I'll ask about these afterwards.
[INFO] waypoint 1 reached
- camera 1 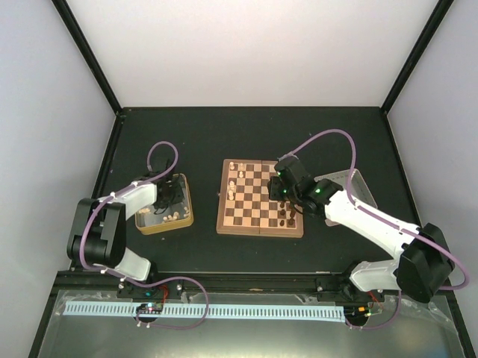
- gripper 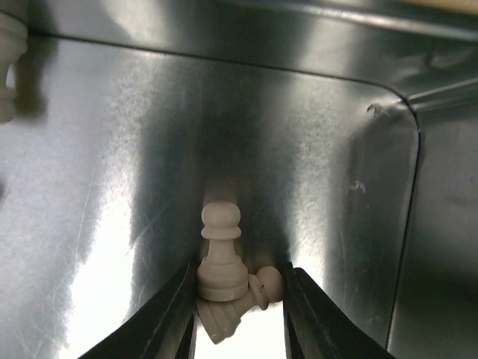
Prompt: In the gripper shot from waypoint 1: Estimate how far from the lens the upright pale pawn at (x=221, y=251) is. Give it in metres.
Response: 0.089 m.

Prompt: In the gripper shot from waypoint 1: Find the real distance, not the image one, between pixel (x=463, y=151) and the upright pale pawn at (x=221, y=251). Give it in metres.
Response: 0.076 m.

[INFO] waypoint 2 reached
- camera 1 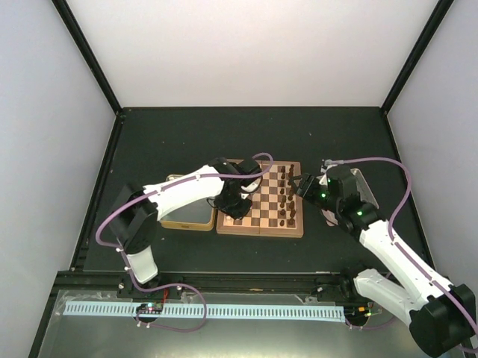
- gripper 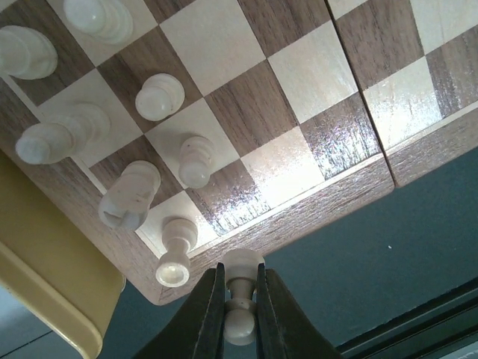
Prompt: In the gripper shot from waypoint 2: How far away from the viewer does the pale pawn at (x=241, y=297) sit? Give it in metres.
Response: 0.087 m.

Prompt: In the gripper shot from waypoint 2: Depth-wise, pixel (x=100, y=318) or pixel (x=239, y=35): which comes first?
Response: Pixel (x=239, y=35).

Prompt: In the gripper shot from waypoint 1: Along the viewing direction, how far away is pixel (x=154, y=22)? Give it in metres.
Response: 0.071 m.

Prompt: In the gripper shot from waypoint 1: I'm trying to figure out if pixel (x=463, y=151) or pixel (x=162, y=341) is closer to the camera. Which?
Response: Pixel (x=162, y=341).

